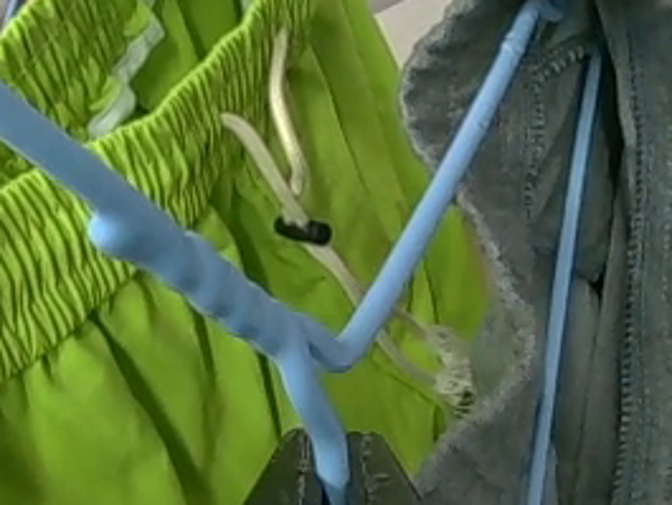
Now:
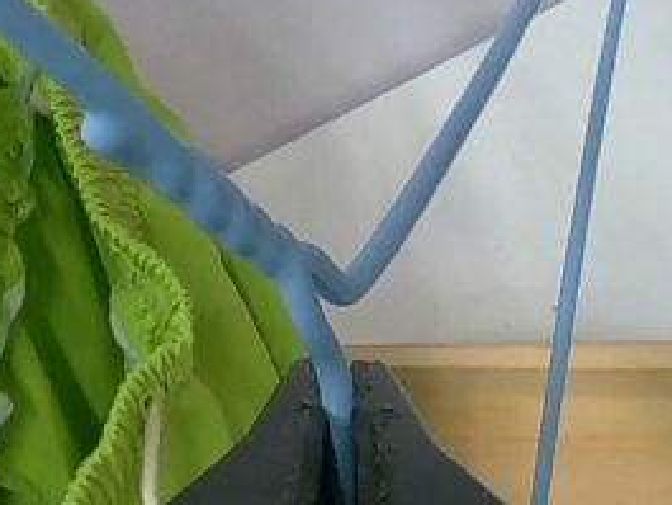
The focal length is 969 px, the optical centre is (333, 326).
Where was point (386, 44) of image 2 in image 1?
out of view
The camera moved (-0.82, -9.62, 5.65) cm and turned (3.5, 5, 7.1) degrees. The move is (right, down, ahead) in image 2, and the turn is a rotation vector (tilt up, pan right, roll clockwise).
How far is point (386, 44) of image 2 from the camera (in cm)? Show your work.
Match in image 1: out of view, so can't triangulate
Depth by eye ≈ 67.9 cm
